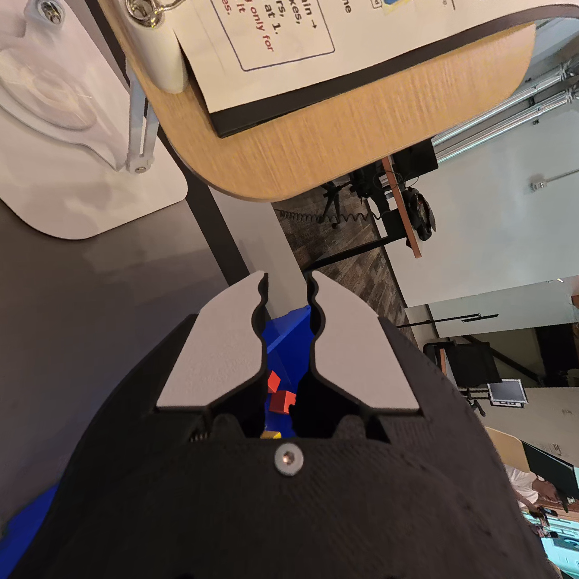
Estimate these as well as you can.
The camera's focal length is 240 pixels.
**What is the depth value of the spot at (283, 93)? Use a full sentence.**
Seen from the camera, the spot at (283, 93) lies at a depth of 11.9 cm.

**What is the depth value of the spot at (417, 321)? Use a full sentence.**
Seen from the camera, the spot at (417, 321) lies at a depth of 491.0 cm.

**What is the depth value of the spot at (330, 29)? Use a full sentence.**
Seen from the camera, the spot at (330, 29) lies at a depth of 12.2 cm.

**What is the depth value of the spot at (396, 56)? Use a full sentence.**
Seen from the camera, the spot at (396, 56) lies at a depth of 13.2 cm.

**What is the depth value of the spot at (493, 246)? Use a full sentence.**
Seen from the camera, the spot at (493, 246) lies at a depth of 361.9 cm.

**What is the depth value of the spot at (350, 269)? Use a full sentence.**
Seen from the camera, the spot at (350, 269) lies at a depth of 286.4 cm.

